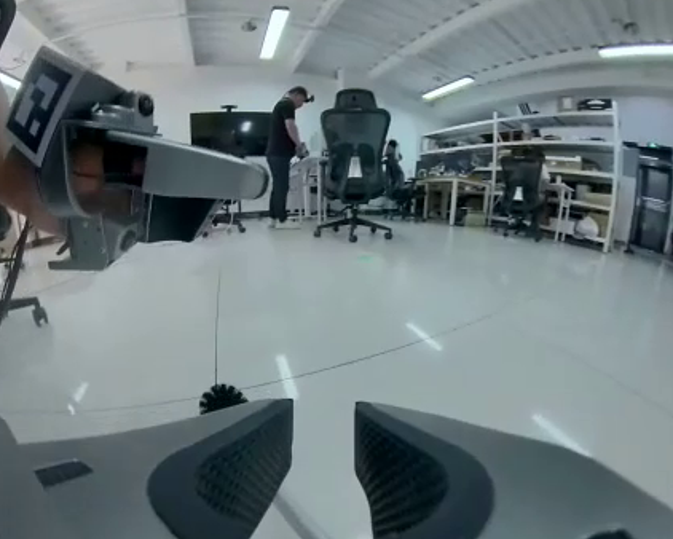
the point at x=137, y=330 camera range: 54.2 centimeters
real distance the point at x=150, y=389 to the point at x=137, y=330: 27.8 centimeters
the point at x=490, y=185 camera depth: 384.7 centimeters
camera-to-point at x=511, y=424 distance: 31.6 centimeters
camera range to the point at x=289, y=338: 57.2 centimeters
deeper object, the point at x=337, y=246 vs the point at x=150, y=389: the point at x=337, y=246
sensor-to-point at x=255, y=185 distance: 14.9 centimeters
